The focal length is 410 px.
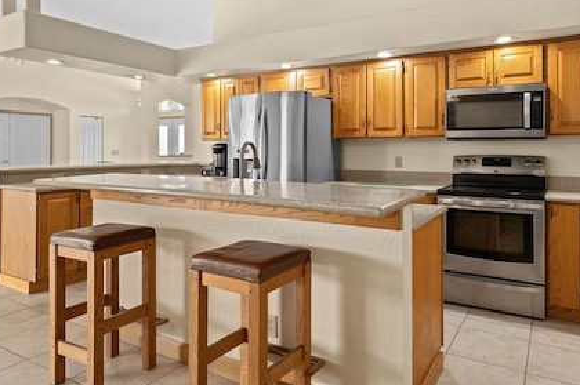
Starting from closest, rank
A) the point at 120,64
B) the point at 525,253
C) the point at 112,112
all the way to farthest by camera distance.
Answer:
the point at 525,253
the point at 120,64
the point at 112,112

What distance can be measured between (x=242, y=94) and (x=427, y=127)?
2.11 metres

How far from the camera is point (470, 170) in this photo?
3.58m

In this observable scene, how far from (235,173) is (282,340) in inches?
101

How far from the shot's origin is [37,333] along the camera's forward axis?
2.92 m

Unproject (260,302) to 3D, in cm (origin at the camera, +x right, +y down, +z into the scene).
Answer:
(-11, 41, 161)

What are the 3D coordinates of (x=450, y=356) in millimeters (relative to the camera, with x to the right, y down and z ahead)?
(954, 958, 2489)

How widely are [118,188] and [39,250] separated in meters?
2.00

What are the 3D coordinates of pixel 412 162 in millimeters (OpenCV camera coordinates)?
(1206, -305, 3987)

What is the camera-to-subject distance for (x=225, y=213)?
2.22 m

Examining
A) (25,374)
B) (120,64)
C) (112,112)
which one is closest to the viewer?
(25,374)

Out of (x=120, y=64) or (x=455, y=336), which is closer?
(x=455, y=336)

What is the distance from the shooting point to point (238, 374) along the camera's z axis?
227 cm

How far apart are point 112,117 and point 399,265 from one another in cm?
1003

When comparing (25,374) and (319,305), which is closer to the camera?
(319,305)

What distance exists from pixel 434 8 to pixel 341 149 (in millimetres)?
1697

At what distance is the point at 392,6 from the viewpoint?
3.87m

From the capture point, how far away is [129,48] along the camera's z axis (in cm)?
392

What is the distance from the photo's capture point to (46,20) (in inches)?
126

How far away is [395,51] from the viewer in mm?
3544

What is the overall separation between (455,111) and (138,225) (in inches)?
103

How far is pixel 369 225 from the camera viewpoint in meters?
1.76

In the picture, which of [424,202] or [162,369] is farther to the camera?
[424,202]
